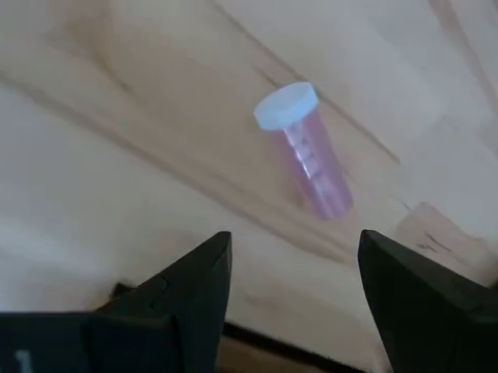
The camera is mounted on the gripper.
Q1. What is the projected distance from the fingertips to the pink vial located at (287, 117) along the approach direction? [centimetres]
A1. 5.8cm.

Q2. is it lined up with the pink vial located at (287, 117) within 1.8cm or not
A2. No.

